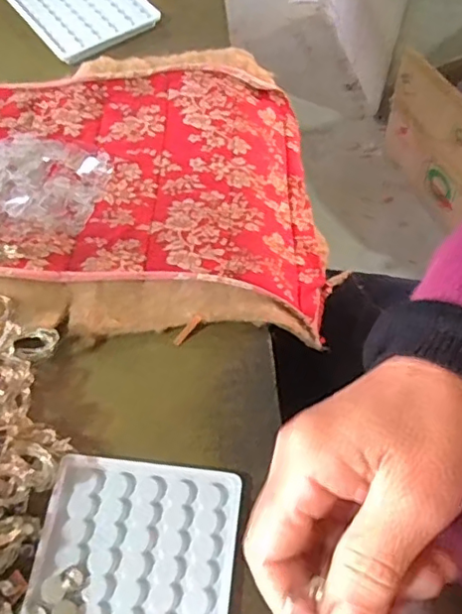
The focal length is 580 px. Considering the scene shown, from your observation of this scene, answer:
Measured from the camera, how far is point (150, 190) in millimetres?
393

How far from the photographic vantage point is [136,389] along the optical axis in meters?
0.330

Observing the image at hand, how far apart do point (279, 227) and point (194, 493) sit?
0.593 ft

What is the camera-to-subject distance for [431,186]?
1.188m

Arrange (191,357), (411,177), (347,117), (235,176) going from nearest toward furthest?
1. (191,357)
2. (235,176)
3. (411,177)
4. (347,117)

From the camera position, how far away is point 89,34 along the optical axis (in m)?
0.474

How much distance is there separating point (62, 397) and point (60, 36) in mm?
317

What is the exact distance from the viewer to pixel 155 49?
474 mm

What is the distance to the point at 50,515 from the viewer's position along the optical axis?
29.5 centimetres

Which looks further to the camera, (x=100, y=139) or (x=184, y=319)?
(x=100, y=139)

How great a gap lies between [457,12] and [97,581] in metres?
1.232

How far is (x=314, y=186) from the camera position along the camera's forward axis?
1247 mm

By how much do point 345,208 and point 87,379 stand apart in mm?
1004

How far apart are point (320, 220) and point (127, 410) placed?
0.963m

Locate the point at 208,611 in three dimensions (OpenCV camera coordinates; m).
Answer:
(-0.011, 0.140, 0.277)

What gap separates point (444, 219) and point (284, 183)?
2.894ft

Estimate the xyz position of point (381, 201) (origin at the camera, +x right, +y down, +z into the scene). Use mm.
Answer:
(329, -232, 1265)

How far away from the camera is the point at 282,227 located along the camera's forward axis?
15.52 inches

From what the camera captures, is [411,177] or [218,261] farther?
[411,177]

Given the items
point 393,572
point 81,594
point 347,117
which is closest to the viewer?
point 393,572

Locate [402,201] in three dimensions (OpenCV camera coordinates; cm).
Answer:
(37.8, -23.2, 126.7)

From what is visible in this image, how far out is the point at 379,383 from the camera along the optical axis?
0.787ft

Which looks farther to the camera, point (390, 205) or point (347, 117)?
point (347, 117)
